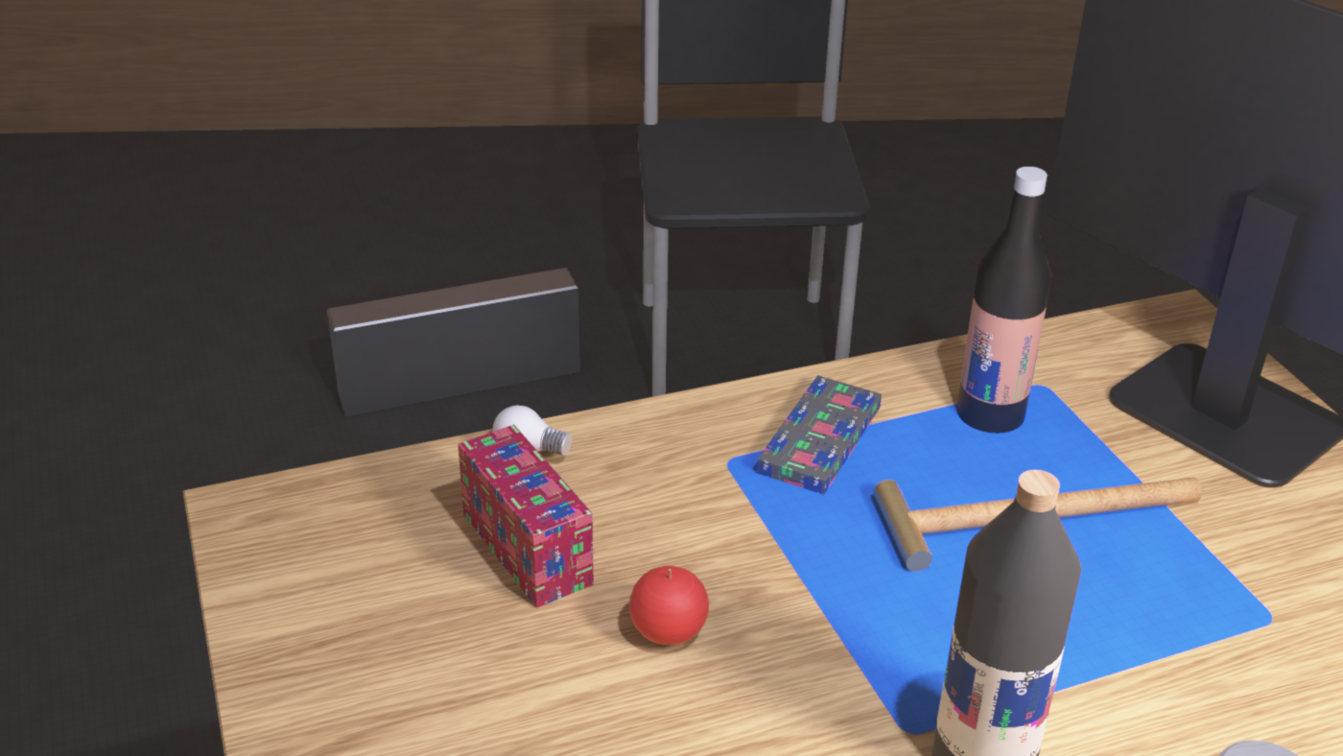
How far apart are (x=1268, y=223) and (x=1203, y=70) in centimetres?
17.0

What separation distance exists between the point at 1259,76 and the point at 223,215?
2.877 m

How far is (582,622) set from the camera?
1.469 metres

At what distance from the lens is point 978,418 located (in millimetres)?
1707

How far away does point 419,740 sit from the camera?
4.432ft

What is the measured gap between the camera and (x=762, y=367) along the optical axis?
3385 mm

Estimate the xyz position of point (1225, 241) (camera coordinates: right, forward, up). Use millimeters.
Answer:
(587, 1654, 145)

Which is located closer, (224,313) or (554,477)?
(554,477)

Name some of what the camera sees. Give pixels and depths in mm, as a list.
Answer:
- box (819,435): 1671 mm
- monitor (1217,204): 1644 mm

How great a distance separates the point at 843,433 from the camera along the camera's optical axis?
5.492ft

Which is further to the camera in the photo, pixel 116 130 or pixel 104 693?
pixel 116 130

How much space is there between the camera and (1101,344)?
1854 millimetres

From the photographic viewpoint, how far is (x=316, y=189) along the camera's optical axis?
398.4cm

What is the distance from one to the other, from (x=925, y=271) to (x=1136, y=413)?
2.006 m

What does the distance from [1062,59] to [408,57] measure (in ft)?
5.828

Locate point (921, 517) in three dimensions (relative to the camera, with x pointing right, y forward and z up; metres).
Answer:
(0.250, 1.560, -0.140)

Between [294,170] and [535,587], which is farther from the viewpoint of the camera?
[294,170]

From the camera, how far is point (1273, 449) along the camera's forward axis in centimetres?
168.2
